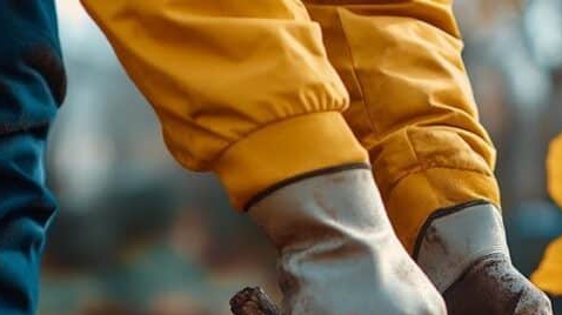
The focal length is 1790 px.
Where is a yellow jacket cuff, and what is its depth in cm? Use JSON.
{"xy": [287, 153], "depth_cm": 109.8}
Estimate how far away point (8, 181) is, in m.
1.29
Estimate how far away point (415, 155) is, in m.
1.28
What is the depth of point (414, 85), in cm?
128.2
